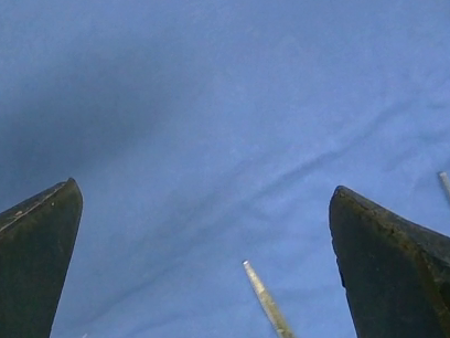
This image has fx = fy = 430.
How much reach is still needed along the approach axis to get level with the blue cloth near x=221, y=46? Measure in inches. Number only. 4.5
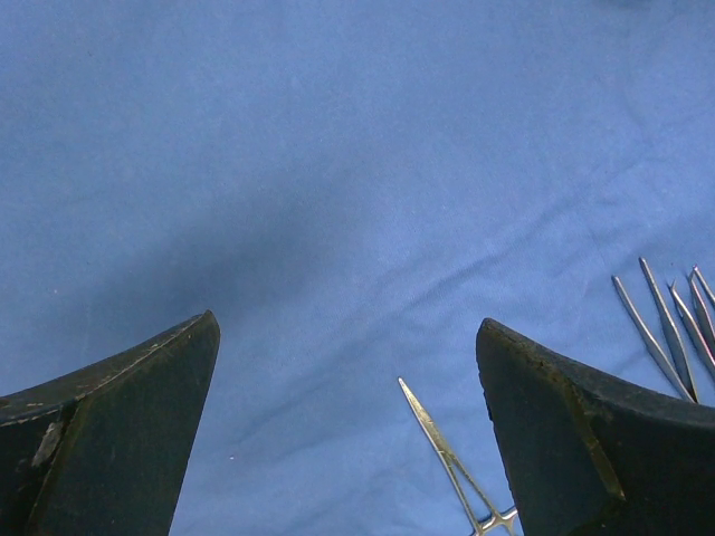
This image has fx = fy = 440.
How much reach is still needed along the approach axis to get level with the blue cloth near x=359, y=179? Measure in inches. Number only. 4.1
